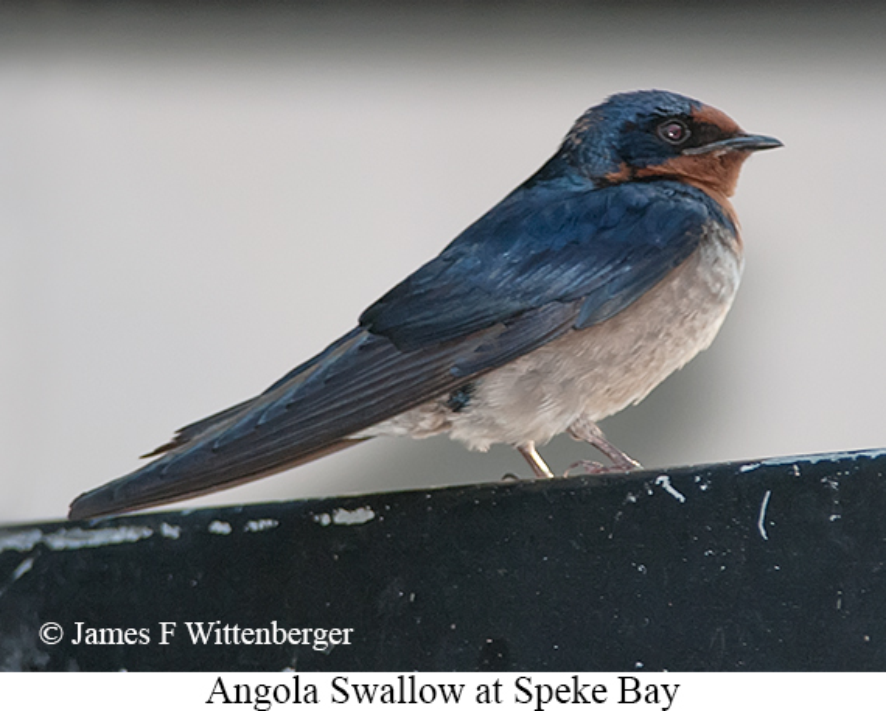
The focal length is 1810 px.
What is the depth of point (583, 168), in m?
0.344
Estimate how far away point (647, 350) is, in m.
0.319
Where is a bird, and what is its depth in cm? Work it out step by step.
Position in the image: (510, 315)
Opposite edges: (69, 514), (777, 147)
Apparent span = √((777 - 69)² + (514 - 147)²) = 797 px
Physical span ≈ 13.9 cm
Depth = focal length × physical span / apparent span = 1810 × 13.9 / 797 = 31.6 cm
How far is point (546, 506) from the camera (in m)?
0.278
